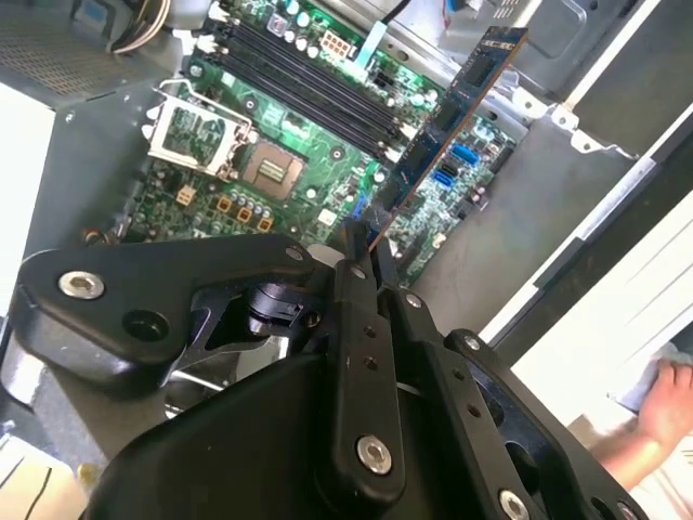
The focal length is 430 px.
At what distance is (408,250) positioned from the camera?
0.378 metres

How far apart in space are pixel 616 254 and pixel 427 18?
0.210 m

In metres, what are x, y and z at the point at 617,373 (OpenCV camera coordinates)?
(0.317, 0.132, 0.493)

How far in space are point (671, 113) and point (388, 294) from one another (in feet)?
0.580

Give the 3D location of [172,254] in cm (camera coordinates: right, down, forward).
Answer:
(-3.5, -0.1, 8.8)

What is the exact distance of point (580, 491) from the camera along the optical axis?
0.252 ft

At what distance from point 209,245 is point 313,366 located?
0.036 meters

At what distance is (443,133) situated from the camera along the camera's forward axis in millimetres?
138

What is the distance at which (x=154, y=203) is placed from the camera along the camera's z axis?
1.163ft

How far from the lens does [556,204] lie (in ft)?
0.882

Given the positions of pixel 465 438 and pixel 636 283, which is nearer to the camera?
pixel 465 438

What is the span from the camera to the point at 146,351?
6.5 centimetres

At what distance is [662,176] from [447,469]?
18.5cm

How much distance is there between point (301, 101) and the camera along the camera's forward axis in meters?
0.313

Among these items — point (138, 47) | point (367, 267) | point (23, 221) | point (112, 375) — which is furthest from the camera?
point (138, 47)

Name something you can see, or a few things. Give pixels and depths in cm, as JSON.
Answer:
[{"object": "ram", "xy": [444, 124], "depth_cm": 14.0}]

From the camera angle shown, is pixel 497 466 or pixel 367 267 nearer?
pixel 497 466

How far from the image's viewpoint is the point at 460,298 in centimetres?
31.9
